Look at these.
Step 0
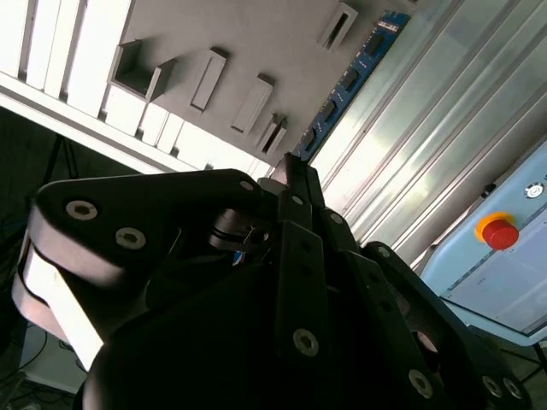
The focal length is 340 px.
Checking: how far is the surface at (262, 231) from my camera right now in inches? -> 4.4 inches
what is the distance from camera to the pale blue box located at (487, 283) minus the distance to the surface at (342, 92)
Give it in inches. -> 8.6 inches
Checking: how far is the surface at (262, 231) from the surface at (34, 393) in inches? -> 97.5 inches
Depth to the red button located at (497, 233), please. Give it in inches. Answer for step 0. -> 12.6 inches
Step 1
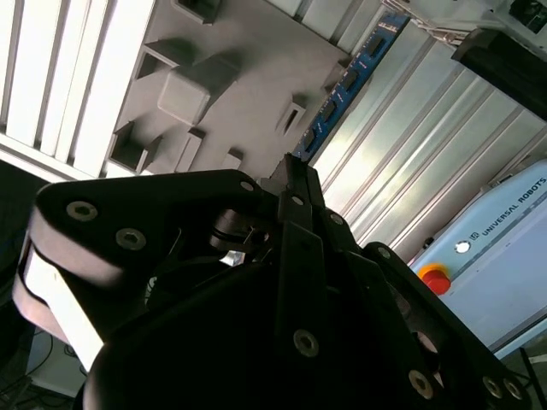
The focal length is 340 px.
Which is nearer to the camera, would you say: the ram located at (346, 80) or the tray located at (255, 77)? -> the ram
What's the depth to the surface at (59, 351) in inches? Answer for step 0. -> 65.1 inches
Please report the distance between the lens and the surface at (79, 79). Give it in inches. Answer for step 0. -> 12.7 inches
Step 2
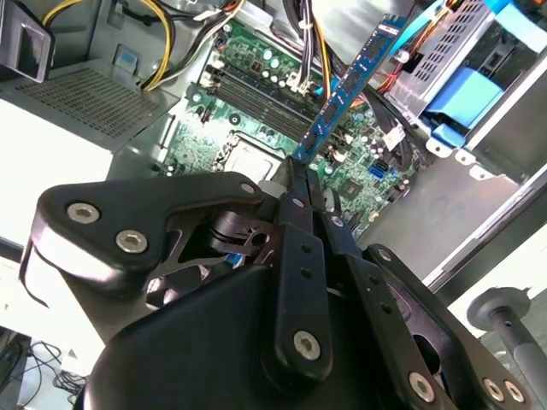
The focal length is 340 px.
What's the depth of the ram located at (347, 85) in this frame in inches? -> 6.5 inches
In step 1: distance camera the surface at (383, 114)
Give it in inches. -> 13.6 inches
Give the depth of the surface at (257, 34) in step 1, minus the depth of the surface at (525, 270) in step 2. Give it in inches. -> -5.0 inches
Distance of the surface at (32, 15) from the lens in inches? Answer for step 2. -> 7.4 inches
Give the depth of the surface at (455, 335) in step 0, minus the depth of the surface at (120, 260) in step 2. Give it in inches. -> 1.1 inches
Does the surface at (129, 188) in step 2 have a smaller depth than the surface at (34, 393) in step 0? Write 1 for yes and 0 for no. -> 1
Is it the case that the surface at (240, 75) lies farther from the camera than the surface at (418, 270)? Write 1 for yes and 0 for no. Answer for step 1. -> 0
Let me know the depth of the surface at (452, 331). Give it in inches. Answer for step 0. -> 3.7 inches
